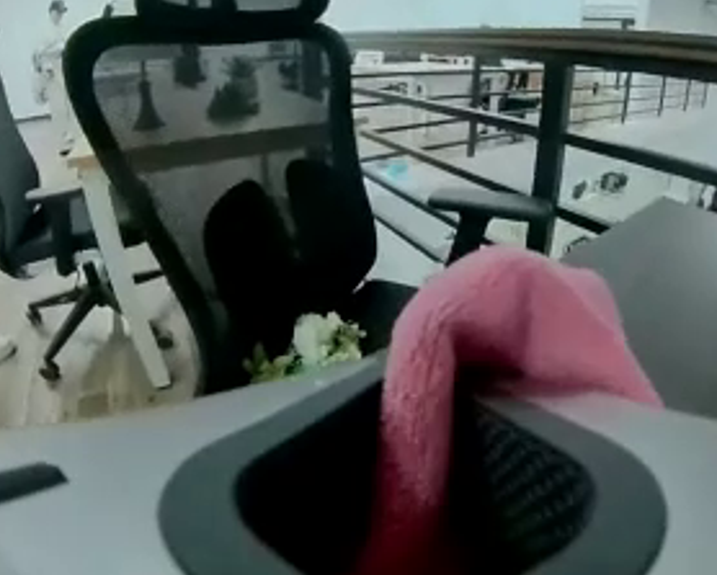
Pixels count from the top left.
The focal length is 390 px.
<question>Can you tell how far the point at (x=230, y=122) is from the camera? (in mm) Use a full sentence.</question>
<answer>Seen from the camera, the point at (x=230, y=122) lies at a depth of 547 mm.</answer>
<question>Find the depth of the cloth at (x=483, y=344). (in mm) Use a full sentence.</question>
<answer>The estimated depth of the cloth at (x=483, y=344) from the camera is 100 mm.</answer>
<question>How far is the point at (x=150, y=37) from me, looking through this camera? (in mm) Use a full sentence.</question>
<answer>The point at (x=150, y=37) appears at a camera distance of 419 mm.</answer>
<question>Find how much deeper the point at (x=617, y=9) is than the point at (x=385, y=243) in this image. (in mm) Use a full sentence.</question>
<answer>Along the optical axis, the point at (x=617, y=9) lies beyond the point at (x=385, y=243) by 1637 mm.</answer>
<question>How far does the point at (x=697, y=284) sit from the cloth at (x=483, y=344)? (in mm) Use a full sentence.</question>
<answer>The cloth at (x=483, y=344) and the point at (x=697, y=284) sit about 390 mm from each other.</answer>
